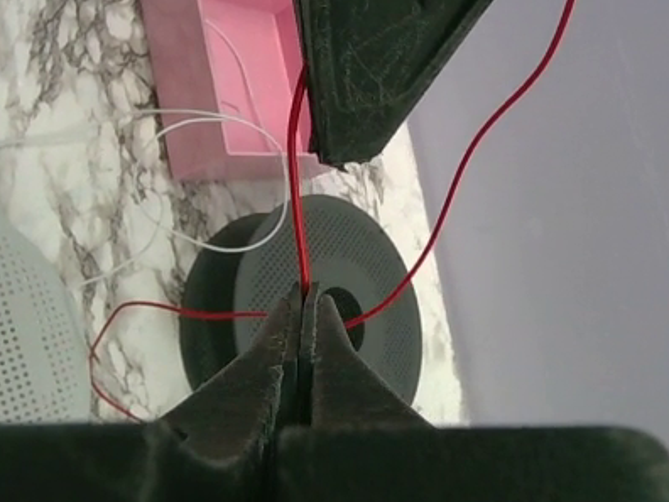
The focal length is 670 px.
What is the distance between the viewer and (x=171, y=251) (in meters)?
0.487

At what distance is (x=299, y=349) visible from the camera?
0.360 feet

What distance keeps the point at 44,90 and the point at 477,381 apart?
1.678 feet

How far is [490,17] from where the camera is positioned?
677 mm

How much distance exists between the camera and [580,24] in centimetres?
61.8

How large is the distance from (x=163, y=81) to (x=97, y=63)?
4.8 centimetres

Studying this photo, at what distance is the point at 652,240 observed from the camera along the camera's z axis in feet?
1.943

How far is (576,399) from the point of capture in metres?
0.650

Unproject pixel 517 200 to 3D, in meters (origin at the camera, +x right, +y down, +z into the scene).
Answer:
(0.187, -0.052, 0.674)

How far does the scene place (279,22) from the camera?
60.8cm

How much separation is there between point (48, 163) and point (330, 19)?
1.182 feet

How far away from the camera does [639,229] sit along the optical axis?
1.966ft

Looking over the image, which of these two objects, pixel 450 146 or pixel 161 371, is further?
pixel 450 146

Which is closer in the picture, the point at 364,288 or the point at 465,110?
the point at 364,288

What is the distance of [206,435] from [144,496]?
0.128 ft

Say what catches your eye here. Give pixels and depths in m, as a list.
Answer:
- dark grey spool (389, 318): 0.549 m

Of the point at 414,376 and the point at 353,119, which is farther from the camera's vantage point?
the point at 414,376

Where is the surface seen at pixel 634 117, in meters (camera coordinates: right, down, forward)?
(0.272, -0.121, 0.593)
